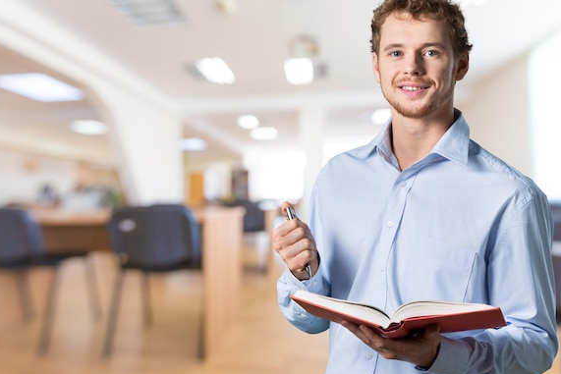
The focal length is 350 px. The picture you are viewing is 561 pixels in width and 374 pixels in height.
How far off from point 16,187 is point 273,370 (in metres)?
9.33

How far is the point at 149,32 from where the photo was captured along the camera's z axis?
239cm

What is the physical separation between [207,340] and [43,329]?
3.53 feet

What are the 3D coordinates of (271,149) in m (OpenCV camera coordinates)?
(-0.03, -0.15, 1.38)

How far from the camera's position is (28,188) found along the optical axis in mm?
8994

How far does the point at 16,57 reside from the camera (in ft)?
8.95

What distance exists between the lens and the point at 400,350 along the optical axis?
44 cm

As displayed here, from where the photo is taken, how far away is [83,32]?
8.57 ft

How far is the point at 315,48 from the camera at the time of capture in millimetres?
1242

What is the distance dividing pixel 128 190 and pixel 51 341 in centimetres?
275

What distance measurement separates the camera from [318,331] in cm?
74

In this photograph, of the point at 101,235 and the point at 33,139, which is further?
the point at 33,139

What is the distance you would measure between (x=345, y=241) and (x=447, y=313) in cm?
30

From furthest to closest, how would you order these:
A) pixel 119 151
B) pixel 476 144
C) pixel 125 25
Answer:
pixel 119 151 > pixel 125 25 > pixel 476 144

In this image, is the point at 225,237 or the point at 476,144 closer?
the point at 476,144

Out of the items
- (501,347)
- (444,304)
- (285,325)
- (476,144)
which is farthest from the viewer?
(285,325)

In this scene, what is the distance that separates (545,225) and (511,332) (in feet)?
0.58

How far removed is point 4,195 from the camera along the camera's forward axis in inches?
314

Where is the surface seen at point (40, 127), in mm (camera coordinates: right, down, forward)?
(-4864, -1220, 7177)

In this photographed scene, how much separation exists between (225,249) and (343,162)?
1.56 meters

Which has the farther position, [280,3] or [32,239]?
[32,239]

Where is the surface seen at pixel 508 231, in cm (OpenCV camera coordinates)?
(36, 7, 54)

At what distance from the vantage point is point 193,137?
599 centimetres
